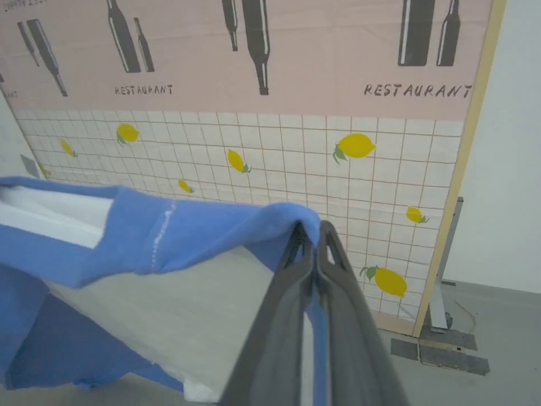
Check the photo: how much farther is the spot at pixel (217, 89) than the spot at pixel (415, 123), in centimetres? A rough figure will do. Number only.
14

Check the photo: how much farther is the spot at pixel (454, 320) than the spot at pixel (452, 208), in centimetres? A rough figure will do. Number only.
24

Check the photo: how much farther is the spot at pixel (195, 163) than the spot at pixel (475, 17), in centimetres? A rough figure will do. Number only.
37

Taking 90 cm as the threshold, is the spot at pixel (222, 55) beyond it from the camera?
No.

